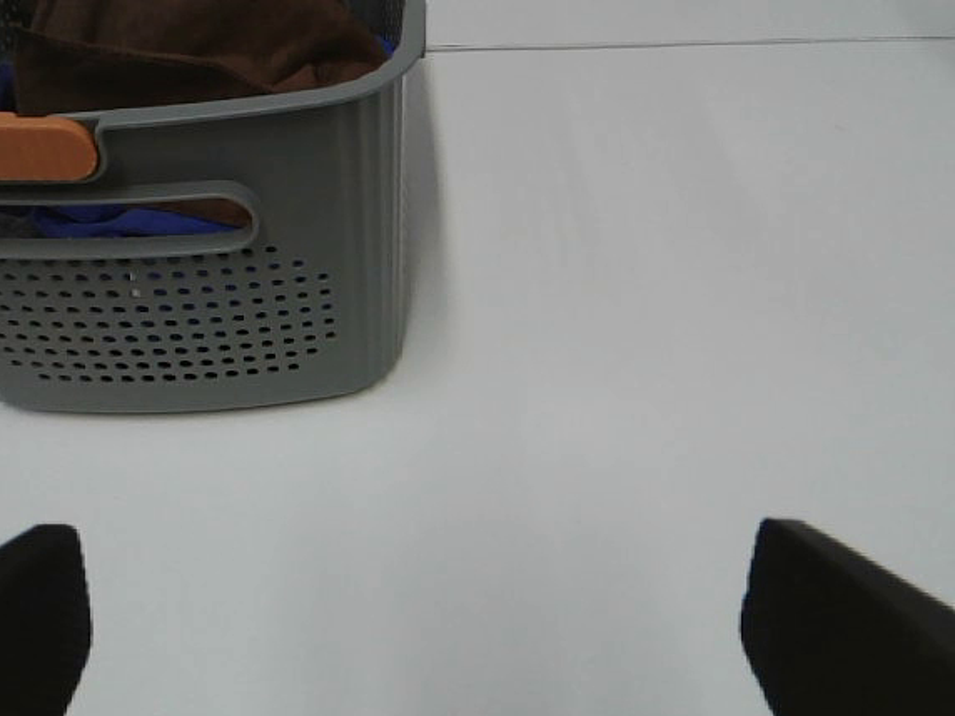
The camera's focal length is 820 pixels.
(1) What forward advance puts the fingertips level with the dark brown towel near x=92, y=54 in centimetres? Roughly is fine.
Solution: 36 cm.
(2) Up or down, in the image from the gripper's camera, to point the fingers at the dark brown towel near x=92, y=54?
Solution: Up.
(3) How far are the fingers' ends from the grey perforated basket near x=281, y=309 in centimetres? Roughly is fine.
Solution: 28 cm.
